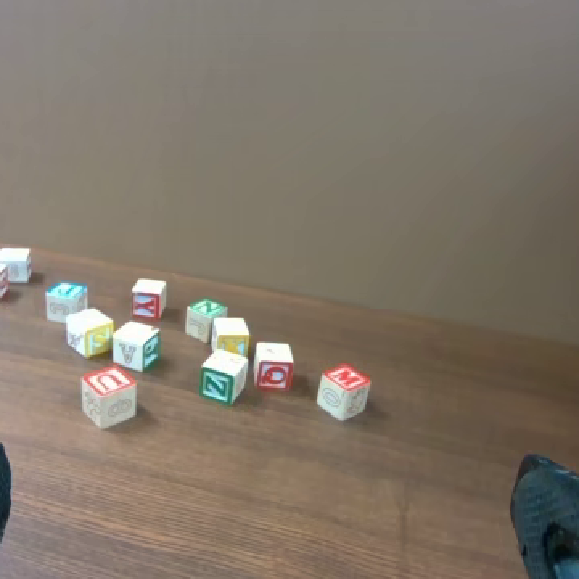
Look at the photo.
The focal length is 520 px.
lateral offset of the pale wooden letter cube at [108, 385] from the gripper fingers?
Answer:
Left: 11.4 centimetres.
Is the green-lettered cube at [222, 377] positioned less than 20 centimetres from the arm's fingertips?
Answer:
No.
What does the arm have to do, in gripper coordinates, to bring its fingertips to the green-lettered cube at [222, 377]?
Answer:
Left: 3.4 centimetres, down: 16.9 centimetres, forward: 28.1 centimetres.
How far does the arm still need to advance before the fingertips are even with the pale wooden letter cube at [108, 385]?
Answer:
24.5 centimetres.
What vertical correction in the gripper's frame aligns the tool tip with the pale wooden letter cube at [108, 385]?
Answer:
Down: 15.2 centimetres.
